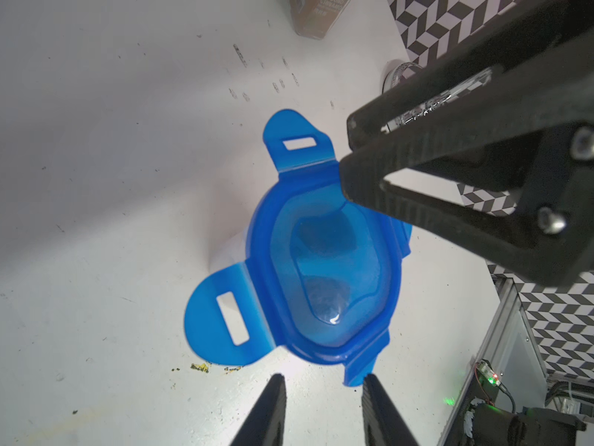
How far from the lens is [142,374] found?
0.188m

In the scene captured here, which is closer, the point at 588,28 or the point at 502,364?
the point at 588,28

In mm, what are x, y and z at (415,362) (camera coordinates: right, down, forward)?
(172, 188, 340)

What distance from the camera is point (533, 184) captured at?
73 millimetres

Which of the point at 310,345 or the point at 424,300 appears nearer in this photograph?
the point at 310,345

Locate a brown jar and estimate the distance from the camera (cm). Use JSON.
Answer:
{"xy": [316, 16], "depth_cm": 29.4}

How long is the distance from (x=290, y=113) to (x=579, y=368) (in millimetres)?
848

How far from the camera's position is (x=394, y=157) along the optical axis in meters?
0.079

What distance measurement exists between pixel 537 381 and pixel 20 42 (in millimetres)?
962

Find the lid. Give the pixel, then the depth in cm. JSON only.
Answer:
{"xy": [324, 270], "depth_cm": 11.7}

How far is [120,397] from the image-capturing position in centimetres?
17.9

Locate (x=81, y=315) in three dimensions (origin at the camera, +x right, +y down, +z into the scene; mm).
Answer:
(-147, 60, 178)

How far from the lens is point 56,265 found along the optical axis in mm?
177

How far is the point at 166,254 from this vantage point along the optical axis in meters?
0.209

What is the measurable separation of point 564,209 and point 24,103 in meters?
0.290

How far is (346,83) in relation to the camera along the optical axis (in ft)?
1.151

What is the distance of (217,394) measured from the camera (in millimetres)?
210

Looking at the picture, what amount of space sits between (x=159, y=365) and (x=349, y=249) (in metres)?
0.176

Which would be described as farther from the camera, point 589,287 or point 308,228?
point 589,287
